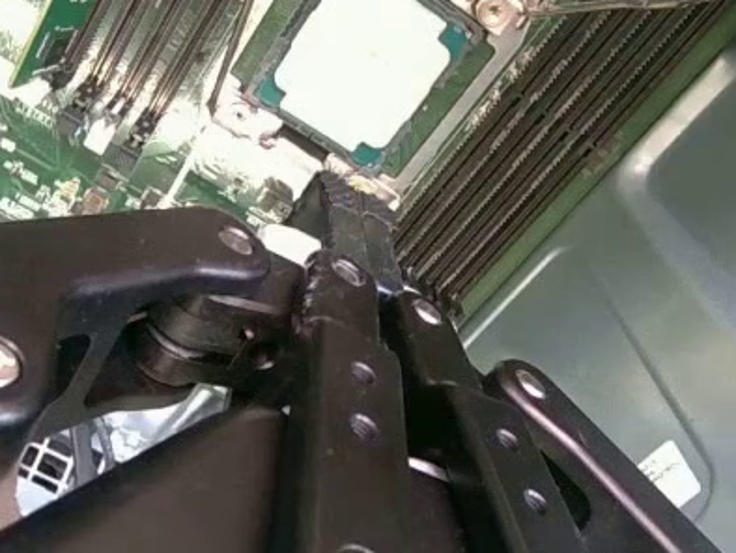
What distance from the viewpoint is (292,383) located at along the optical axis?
0.297 ft

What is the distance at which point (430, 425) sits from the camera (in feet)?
0.34

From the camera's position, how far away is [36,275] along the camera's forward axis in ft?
0.26

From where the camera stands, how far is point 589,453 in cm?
11.2

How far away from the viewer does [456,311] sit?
0.27m

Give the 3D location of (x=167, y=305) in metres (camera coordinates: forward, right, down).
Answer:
(0.103, -0.029, 0.004)

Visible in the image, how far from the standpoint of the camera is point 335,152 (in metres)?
0.24

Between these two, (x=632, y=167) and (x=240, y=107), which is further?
(x=632, y=167)

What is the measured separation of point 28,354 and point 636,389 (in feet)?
0.55

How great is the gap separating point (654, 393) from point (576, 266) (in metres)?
0.06

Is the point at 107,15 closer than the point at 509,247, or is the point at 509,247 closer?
the point at 107,15

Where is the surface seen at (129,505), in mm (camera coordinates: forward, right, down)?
(64, -21, 20)

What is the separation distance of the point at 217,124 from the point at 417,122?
65 millimetres

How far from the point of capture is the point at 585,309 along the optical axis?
0.23 metres

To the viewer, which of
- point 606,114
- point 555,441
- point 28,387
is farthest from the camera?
point 606,114

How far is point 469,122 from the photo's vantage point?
0.24m

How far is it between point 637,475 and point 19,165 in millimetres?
217

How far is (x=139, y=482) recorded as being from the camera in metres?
0.07

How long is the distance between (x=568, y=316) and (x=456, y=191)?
55 millimetres

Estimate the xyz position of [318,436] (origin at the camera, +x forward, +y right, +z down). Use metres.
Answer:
(0.077, -0.005, 0.016)

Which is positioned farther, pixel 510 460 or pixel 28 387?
pixel 510 460

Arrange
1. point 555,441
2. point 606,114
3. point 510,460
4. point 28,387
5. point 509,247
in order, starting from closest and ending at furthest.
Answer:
1. point 28,387
2. point 510,460
3. point 555,441
4. point 606,114
5. point 509,247

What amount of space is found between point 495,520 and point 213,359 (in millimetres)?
48
